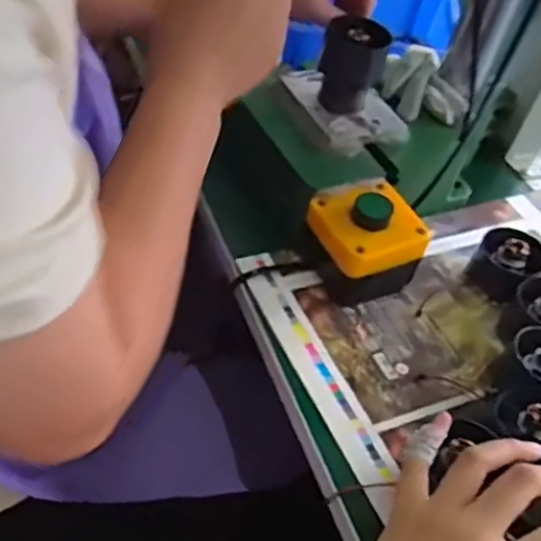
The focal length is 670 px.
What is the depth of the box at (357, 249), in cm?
49.7
